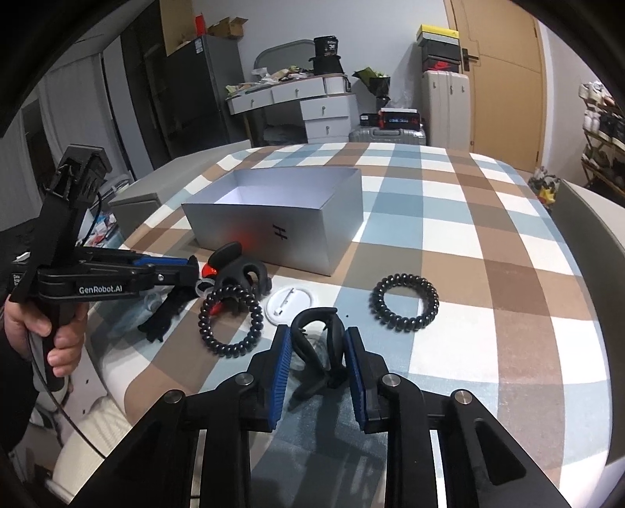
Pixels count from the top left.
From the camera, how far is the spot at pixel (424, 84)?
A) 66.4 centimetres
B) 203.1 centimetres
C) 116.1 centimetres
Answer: C) 116.1 centimetres
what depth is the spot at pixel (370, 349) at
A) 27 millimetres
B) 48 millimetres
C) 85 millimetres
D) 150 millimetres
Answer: D) 150 millimetres
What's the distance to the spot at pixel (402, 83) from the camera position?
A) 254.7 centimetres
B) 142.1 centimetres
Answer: B) 142.1 centimetres
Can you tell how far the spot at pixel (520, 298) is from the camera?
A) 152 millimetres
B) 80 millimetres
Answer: A) 152 millimetres
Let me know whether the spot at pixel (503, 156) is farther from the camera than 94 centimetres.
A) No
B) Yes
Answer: B) Yes
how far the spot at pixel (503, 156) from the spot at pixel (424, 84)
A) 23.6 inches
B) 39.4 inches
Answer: B) 39.4 inches
